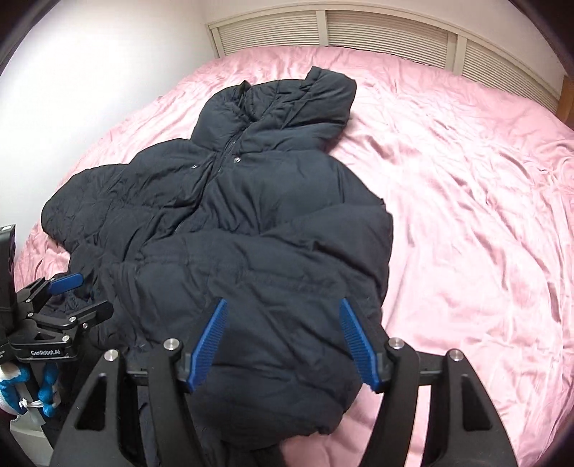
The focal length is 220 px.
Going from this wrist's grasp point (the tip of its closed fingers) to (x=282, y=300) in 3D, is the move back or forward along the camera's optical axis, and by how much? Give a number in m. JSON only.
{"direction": "forward", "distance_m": 0.041}

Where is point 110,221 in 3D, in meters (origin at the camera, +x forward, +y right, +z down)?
(0.287, -0.294, -0.035)

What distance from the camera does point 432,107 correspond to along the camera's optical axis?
39.2 centimetres

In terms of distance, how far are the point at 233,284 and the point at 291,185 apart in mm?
130

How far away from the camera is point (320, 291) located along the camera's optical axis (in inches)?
6.76

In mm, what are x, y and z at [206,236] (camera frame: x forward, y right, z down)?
(204, -75, -6)

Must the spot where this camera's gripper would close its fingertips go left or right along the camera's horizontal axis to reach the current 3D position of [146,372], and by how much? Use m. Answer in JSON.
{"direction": "left", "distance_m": 0.052}

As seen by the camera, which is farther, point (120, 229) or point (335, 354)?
point (120, 229)

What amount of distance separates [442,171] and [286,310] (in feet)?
1.095

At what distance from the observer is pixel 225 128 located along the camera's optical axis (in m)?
0.322

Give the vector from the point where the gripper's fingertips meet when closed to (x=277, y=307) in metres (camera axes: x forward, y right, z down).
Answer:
(0.038, -0.005, 0.014)

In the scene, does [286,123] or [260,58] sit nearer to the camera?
[286,123]

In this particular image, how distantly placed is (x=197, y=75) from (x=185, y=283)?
1.079 m

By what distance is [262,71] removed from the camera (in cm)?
62.5

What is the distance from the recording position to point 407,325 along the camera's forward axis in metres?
0.200

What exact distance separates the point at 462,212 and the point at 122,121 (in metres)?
1.098

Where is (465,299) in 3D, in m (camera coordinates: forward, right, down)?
(0.190, 0.219, 0.069)

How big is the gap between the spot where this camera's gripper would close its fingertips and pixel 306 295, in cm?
4.5

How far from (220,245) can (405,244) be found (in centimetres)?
21.4

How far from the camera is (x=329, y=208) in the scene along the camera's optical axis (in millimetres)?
219

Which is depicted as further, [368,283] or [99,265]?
[99,265]

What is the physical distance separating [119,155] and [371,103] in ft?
2.210

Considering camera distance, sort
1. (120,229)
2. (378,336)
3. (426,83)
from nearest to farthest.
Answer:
(378,336) < (120,229) < (426,83)

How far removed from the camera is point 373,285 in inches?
7.26

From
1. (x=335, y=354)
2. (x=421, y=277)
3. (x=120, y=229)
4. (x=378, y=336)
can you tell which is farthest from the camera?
(x=120, y=229)

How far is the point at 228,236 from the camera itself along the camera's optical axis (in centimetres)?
20.2

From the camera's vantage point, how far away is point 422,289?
213 mm
